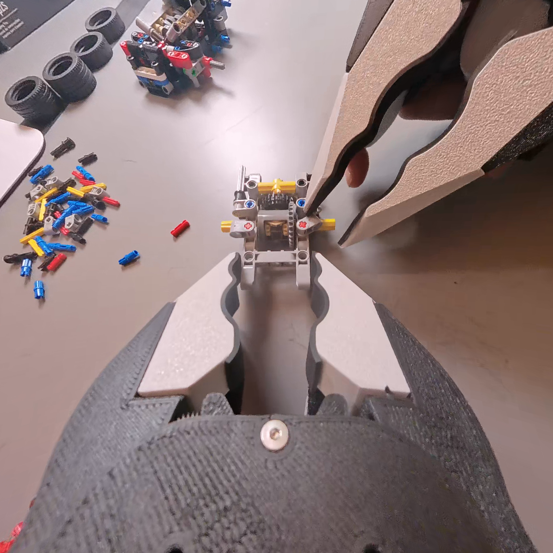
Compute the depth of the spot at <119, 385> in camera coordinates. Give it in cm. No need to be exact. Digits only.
6

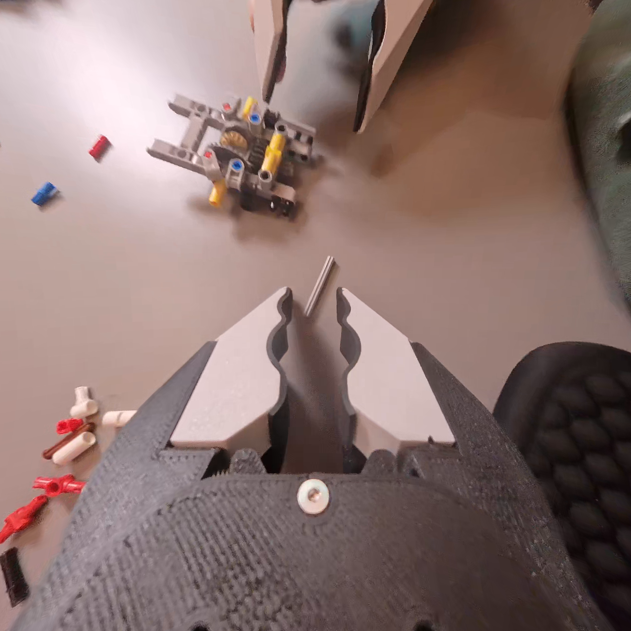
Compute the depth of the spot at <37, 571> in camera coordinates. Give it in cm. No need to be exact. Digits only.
13

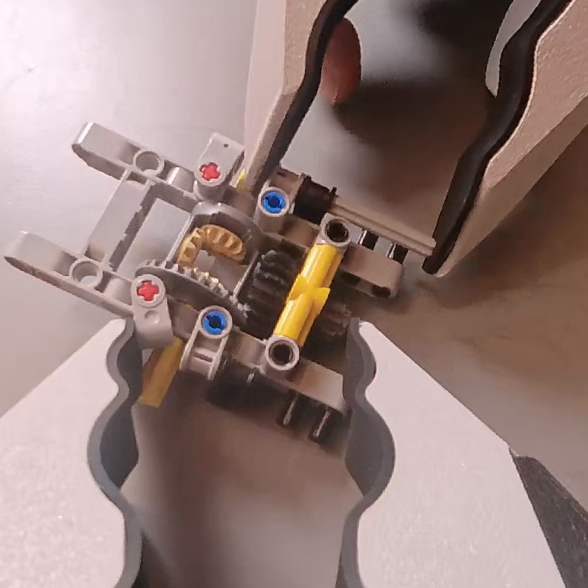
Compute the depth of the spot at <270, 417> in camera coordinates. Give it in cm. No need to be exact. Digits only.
15

